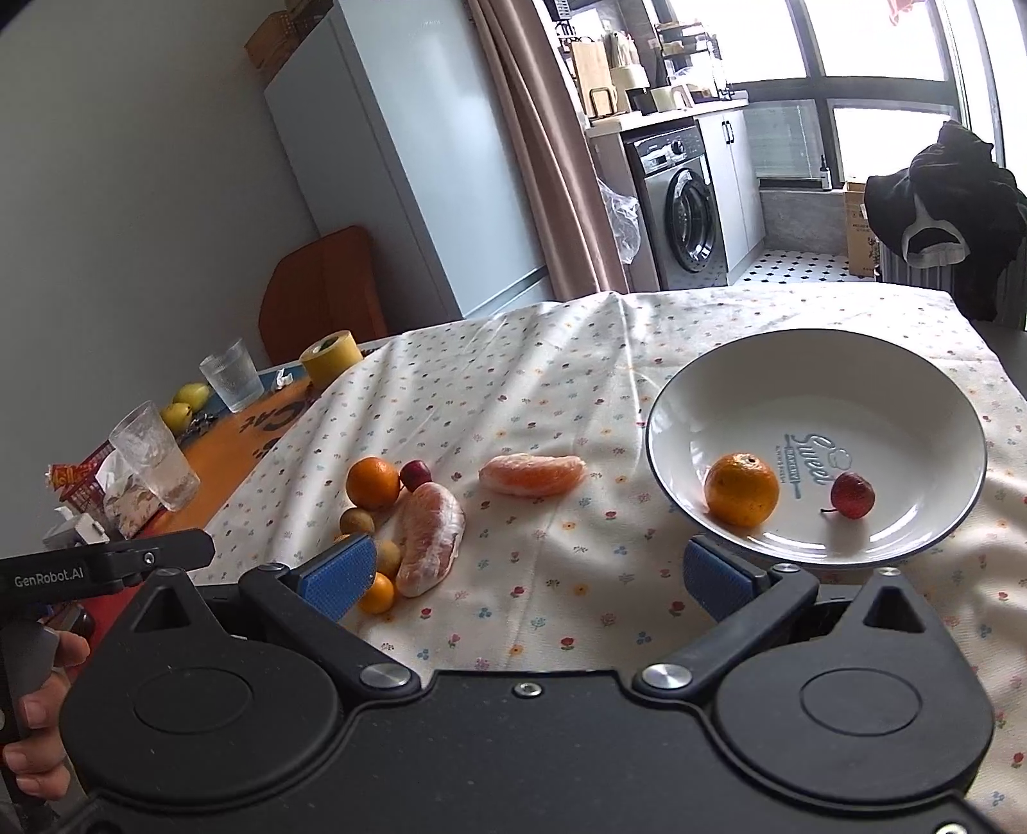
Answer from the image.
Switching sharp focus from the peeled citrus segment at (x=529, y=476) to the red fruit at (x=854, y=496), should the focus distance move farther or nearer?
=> nearer
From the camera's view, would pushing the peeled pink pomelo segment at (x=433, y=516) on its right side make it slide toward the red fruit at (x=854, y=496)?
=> no
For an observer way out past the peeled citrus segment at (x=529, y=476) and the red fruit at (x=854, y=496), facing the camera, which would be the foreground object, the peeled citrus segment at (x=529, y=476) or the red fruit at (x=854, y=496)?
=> the peeled citrus segment
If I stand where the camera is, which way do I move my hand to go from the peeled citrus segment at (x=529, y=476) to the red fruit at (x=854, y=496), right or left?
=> right
